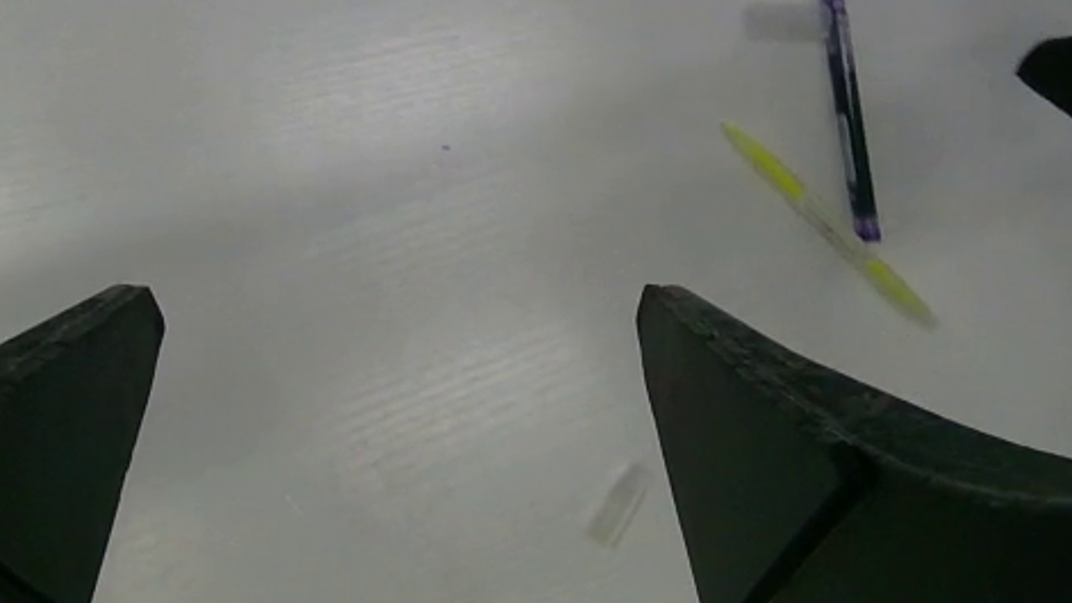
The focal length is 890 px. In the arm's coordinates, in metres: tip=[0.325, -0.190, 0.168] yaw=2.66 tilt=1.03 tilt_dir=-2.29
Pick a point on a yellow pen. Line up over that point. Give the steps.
Yellow pen: at (784, 180)
Spot straight below the gripper: (238, 294)
Offset right in the image ≈ 0.230 m
Offset up in the image ≈ 0.046 m
Image right, in the arm's axes = (cos(yaw), sin(yaw)) = (cos(2.66), sin(2.66)) = (-0.886, 0.463)
Image up, in the arm's axes = (-sin(yaw), cos(yaw)) = (-0.463, -0.886)
Move = offset right × image right + offset up × image up = 0.230 × (-0.886, 0.463) + 0.046 × (-0.463, -0.886) = (-0.225, 0.066) m
Goal = tip + move = (0.325, -0.190) + (-0.225, 0.066) = (0.100, -0.124) m
Length of the move = √((-0.225)² + 0.066²) = 0.234 m
Already lined up (within 0.02 m)? 0.234 ≥ 0.02, so no
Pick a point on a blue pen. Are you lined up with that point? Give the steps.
Blue pen: at (836, 14)
Spot straight below the gripper: (238, 294)
Offset right in the image ≈ 0.259 m
Offset up in the image ≈ 0.120 m
Image right, in the arm's axes = (cos(yaw), sin(yaw)) = (cos(2.66), sin(2.66)) = (-0.886, 0.463)
Image up, in the arm's axes = (-sin(yaw), cos(yaw)) = (-0.463, -0.886)
Move = offset right × image right + offset up × image up = 0.259 × (-0.886, 0.463) + 0.120 × (-0.463, -0.886) = (-0.285, 0.014) m
Goal = tip + move = (0.325, -0.190) + (-0.285, 0.014) = (0.040, -0.176) m
Length of the move = √((-0.285)² + 0.014²) = 0.285 m
Lined up (within 0.02 m)? 0.285 ≥ 0.02, so no
